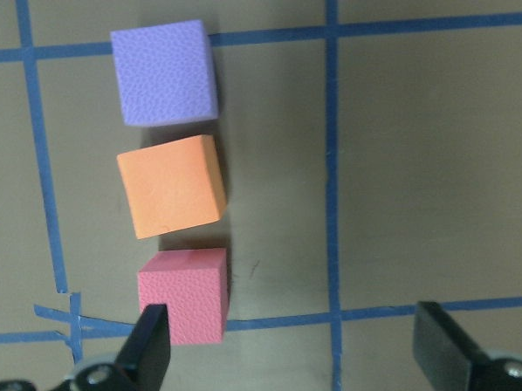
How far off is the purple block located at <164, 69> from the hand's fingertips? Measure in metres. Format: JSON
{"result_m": 0.179}
